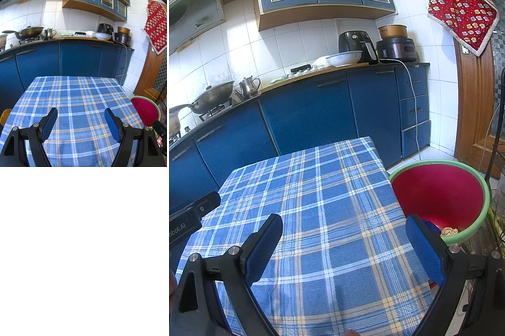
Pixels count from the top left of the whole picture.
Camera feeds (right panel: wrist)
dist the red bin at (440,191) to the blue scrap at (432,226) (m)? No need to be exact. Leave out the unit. 0.12
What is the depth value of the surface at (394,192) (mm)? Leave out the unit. 302
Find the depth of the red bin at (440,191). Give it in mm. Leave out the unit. 402
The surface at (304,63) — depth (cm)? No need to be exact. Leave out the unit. 109
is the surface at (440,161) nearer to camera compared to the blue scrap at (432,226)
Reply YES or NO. YES
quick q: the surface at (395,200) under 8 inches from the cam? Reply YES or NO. NO
